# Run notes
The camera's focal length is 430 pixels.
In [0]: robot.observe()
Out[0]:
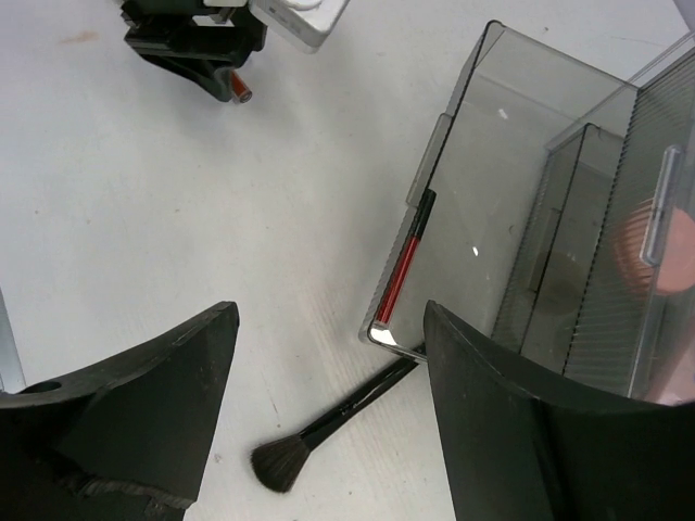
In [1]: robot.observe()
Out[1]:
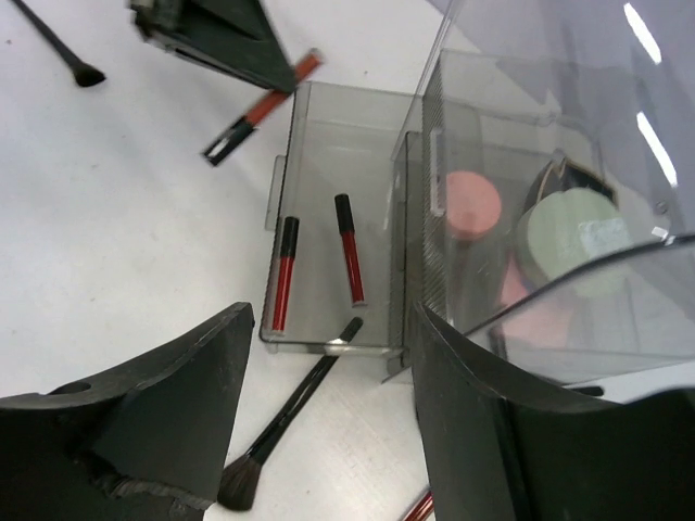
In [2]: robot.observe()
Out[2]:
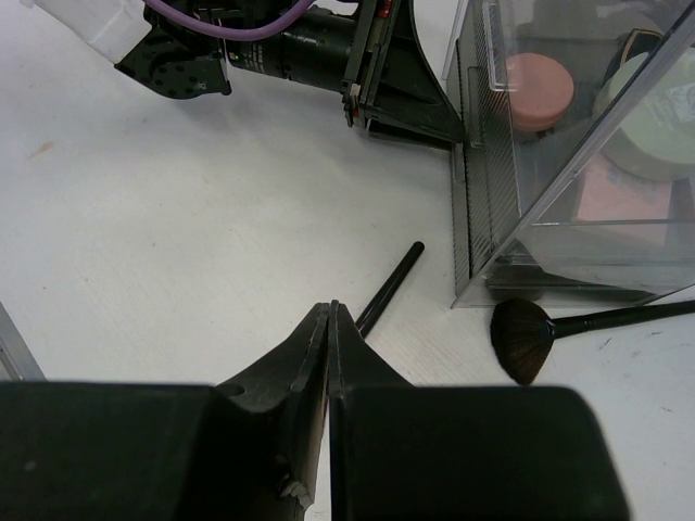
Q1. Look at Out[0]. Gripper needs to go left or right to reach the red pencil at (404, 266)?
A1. Right

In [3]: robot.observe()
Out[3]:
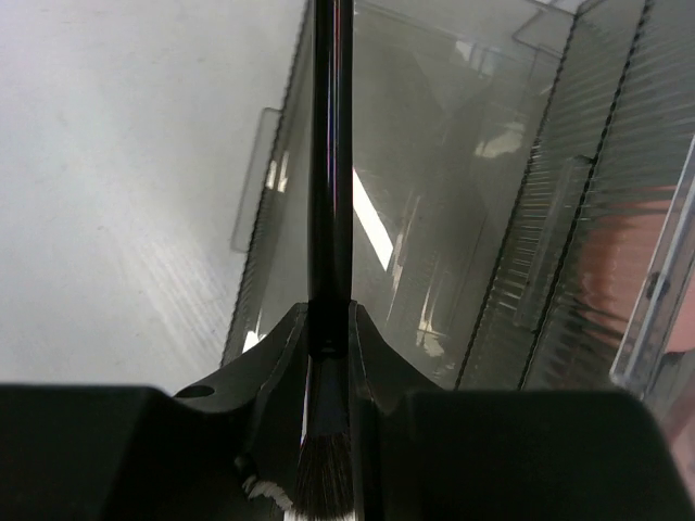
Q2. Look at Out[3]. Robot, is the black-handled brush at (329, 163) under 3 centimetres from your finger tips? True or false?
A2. False

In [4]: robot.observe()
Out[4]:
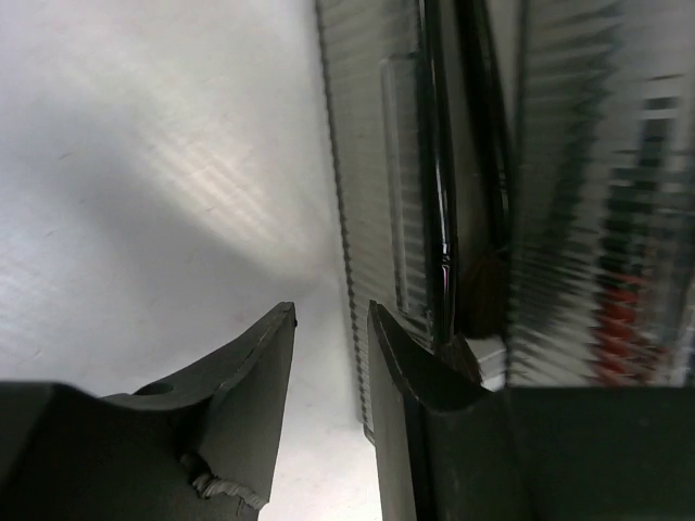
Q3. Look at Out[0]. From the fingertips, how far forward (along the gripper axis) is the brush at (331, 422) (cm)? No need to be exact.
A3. 3 centimetres

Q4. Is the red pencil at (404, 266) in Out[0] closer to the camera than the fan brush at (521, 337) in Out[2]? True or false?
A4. True

